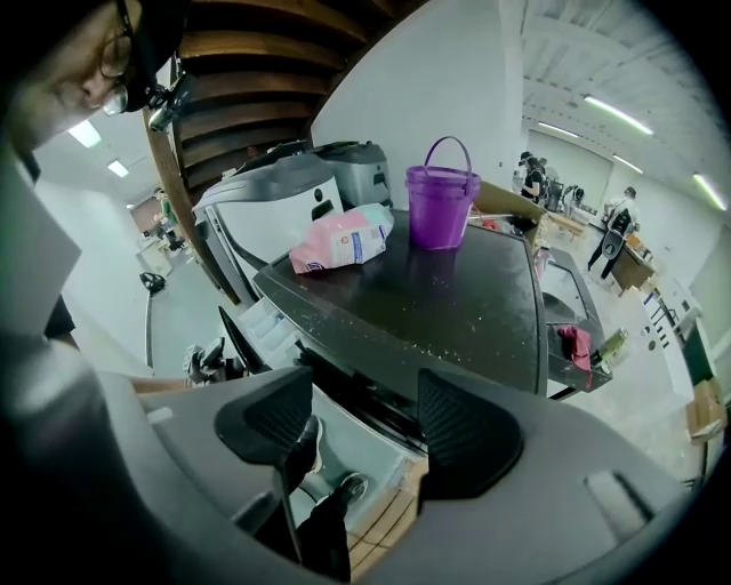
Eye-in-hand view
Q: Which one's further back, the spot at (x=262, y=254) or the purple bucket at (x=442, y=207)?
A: the spot at (x=262, y=254)
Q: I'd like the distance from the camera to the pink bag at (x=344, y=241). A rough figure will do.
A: 32 centimetres
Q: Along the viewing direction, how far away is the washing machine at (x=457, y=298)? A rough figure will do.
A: 28 centimetres
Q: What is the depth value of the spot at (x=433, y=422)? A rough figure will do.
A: 7 centimetres
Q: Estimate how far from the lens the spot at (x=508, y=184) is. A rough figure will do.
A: 131 centimetres
